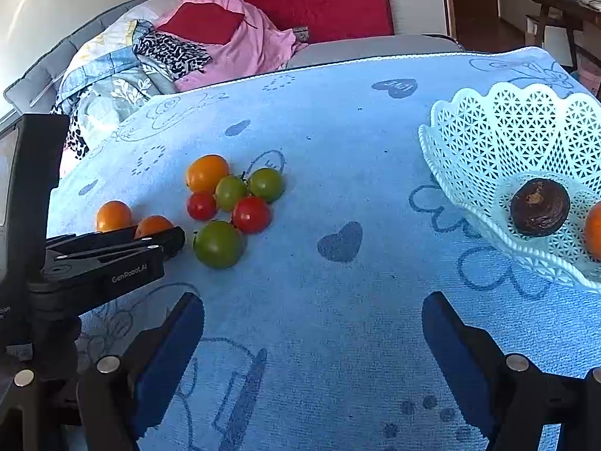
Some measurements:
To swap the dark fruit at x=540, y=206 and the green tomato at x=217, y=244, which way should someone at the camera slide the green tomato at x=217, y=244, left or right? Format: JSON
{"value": "right"}
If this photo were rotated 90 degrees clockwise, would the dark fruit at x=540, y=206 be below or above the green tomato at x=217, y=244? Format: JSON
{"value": "below"}
